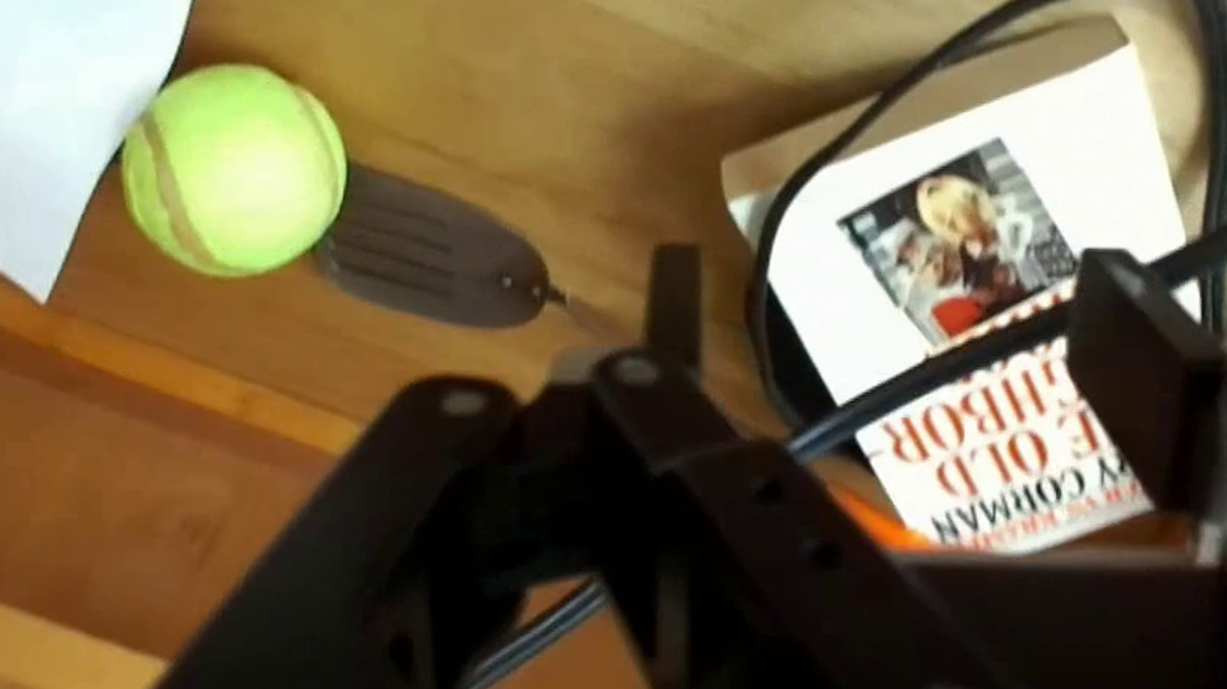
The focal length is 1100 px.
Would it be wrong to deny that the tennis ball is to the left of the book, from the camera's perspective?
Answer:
Yes
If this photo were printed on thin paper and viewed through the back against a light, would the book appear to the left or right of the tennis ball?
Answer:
Left
